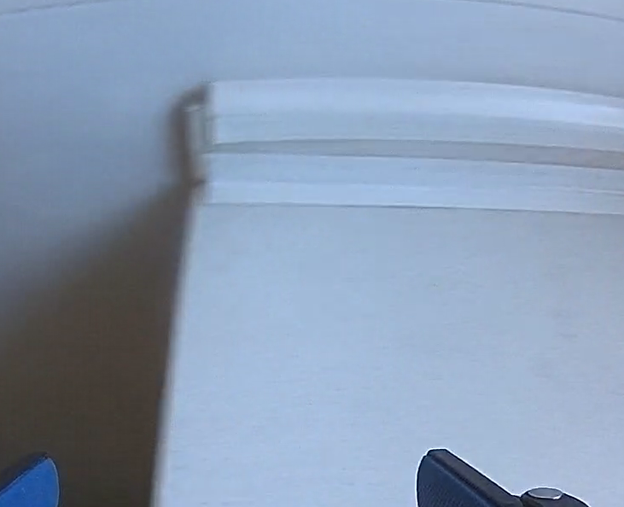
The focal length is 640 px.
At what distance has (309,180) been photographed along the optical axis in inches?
13.93

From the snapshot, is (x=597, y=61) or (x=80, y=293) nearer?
(x=597, y=61)

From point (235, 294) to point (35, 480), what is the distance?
0.630 ft

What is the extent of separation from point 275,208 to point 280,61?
7.9cm

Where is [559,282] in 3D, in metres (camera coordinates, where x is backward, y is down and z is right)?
(-0.314, 0.013, 0.130)

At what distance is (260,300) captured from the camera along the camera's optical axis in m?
0.29

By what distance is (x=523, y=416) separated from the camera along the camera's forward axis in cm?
25.5

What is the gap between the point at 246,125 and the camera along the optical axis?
1.112 ft

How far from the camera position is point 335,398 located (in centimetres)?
25.7

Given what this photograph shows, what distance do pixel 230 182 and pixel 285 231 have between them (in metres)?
0.05

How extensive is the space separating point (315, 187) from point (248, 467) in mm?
170

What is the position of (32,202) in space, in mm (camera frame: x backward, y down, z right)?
(-382, -36, -180)

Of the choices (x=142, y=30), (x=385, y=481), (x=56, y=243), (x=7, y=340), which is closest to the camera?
(x=385, y=481)

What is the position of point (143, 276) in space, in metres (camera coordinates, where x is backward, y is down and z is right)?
(-0.436, 0.015, -0.119)

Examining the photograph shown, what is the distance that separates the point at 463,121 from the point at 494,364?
14.0cm

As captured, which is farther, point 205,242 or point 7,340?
point 7,340

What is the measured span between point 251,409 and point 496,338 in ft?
0.39

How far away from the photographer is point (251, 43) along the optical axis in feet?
1.04

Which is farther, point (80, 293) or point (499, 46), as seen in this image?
point (80, 293)

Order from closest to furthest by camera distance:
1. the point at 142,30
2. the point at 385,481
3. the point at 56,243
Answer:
1. the point at 385,481
2. the point at 142,30
3. the point at 56,243

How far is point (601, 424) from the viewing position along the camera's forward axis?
0.832 feet

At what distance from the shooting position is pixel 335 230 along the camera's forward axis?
328mm

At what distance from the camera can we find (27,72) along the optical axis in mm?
317
